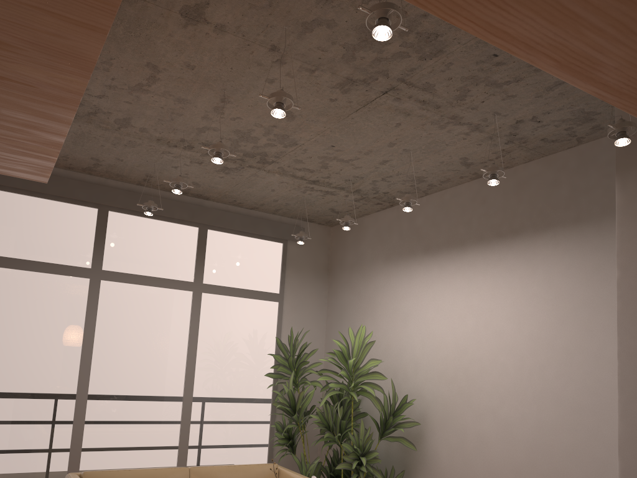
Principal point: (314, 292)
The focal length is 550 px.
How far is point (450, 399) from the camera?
15.5 ft

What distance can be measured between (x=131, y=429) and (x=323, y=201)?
117 inches

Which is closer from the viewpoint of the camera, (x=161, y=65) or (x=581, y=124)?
(x=161, y=65)

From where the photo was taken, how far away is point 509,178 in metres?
4.46

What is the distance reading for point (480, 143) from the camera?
402 cm

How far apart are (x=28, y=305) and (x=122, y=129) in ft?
6.33

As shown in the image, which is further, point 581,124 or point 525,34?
point 581,124

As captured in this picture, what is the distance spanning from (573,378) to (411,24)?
8.37ft

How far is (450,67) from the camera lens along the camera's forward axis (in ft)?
10.00

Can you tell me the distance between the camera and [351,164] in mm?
4613

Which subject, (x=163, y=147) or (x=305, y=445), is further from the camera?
(x=305, y=445)

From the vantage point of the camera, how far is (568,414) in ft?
12.4

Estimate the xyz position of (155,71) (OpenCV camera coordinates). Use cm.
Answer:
(-95, -132, 329)

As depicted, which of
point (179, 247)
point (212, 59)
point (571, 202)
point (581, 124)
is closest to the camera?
point (212, 59)

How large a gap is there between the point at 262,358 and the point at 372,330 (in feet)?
4.22

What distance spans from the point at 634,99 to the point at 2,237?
16.1ft

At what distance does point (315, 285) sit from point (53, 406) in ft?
10.0

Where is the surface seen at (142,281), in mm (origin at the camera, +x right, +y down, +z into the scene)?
(-1721, -107, 5502)

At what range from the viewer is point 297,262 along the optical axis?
6464 millimetres

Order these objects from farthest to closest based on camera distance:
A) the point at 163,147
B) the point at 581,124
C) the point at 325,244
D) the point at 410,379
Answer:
the point at 325,244 → the point at 410,379 → the point at 163,147 → the point at 581,124

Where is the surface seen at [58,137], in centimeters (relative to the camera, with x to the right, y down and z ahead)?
(-110, -67, 236)

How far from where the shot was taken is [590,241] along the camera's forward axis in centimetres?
379

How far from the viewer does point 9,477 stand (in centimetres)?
478
